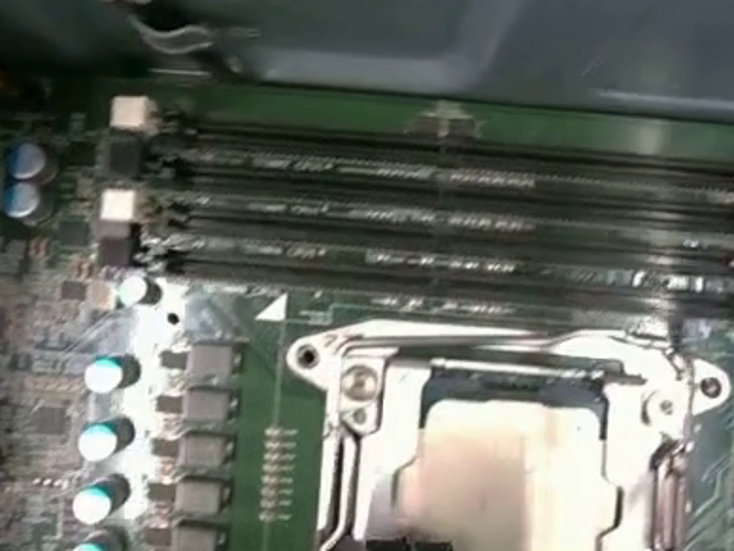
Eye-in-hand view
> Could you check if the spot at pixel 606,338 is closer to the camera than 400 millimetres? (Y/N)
Y
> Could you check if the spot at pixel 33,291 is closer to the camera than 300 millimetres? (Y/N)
Y
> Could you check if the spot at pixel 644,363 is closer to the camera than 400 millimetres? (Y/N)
Y
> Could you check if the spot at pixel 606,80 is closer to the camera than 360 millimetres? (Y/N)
Y
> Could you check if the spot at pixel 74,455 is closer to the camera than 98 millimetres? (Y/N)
N
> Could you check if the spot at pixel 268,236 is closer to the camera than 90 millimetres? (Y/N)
N
